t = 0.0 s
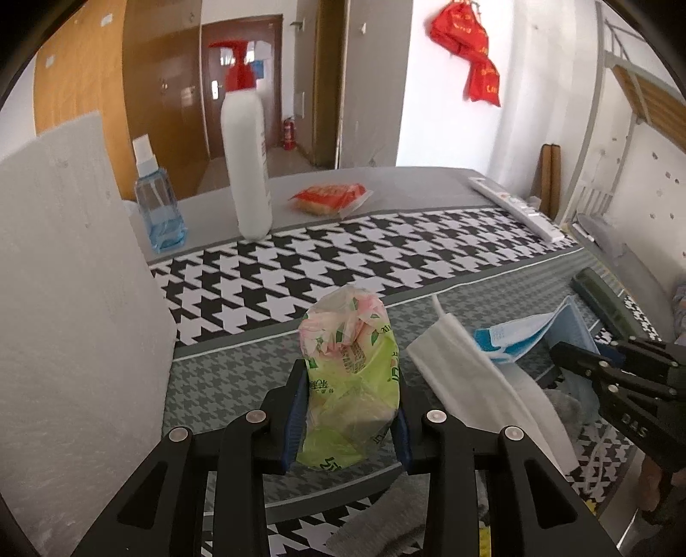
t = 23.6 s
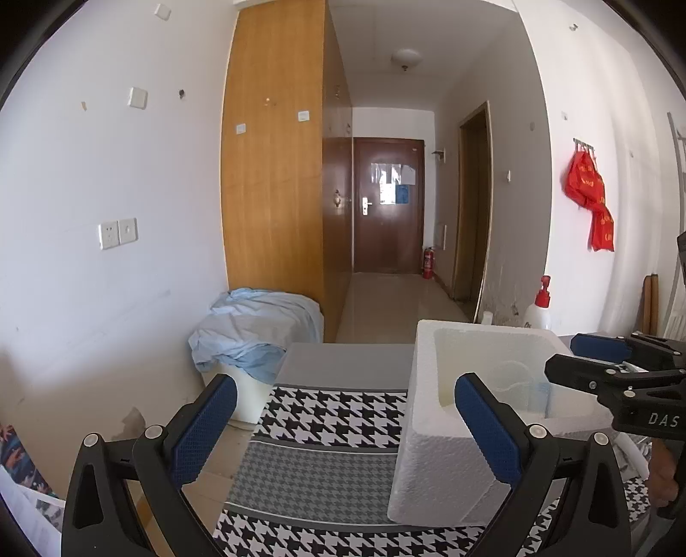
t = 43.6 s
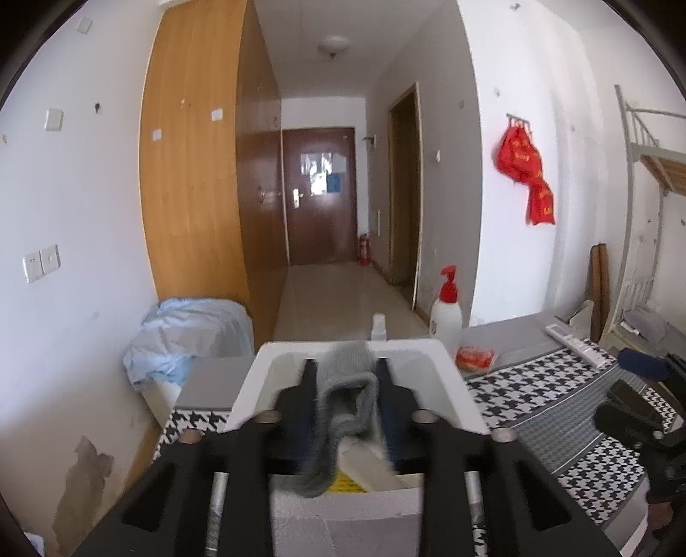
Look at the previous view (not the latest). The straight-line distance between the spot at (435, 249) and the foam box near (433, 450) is 375.5 centimeters.
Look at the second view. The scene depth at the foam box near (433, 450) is 14.0 centimeters.
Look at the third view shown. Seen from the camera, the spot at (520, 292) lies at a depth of 146.8 centimeters.
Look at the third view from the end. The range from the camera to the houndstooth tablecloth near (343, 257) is 23.0 centimeters.
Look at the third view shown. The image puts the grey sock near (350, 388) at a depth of 9.5 centimeters.
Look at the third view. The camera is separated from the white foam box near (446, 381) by 19.2 centimeters.
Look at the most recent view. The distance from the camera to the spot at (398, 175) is 249.3 centimeters.
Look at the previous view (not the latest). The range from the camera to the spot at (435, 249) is 359.4 centimeters.
